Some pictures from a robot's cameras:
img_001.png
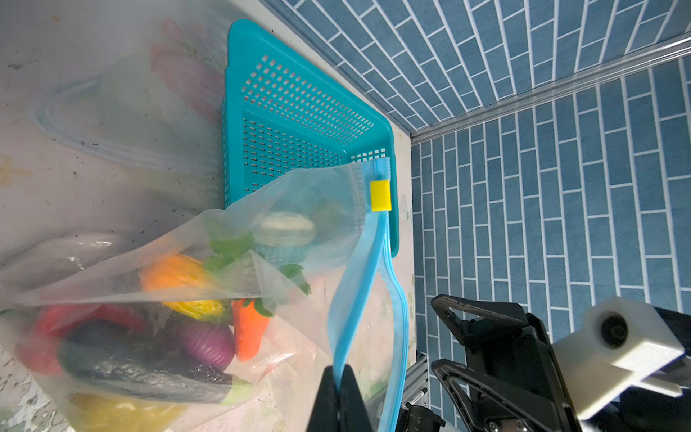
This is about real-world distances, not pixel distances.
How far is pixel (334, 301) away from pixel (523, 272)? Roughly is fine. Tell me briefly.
Best guess: 0.79 metres.
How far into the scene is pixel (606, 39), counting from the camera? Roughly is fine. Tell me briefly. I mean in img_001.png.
I'd say 0.52 metres.
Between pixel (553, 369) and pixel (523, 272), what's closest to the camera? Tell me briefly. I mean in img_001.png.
That's pixel (553, 369).
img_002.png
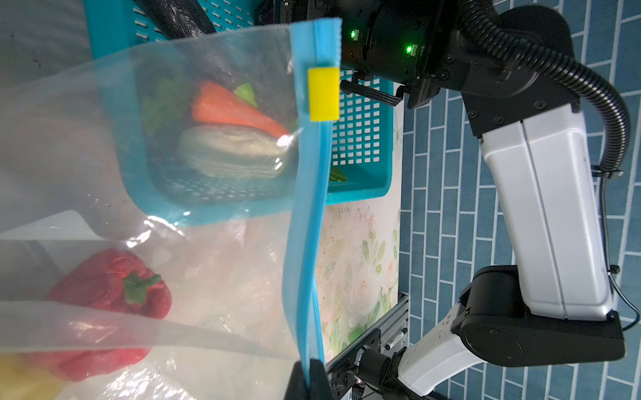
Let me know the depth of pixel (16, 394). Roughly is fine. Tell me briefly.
It's about 0.13 metres away.
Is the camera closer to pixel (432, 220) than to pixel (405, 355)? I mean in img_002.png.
no
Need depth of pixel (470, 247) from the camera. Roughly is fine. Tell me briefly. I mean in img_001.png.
Roughly 0.77 metres.
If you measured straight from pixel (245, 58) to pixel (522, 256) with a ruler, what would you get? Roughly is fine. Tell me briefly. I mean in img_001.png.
I'd say 0.78 metres.
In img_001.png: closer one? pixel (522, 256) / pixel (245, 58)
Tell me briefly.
Pixel (245, 58).
